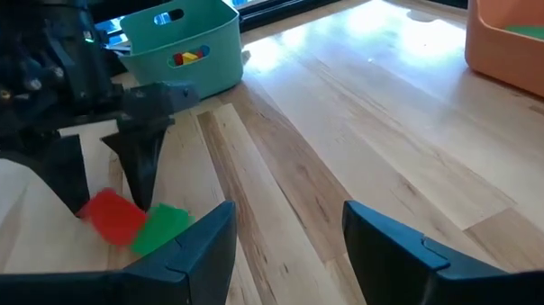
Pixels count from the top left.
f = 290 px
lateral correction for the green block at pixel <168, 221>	left by 8.1cm
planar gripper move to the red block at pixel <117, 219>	left by 12.0cm / down by 5.8cm
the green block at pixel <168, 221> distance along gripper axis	8.7cm
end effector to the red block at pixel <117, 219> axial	9.0cm
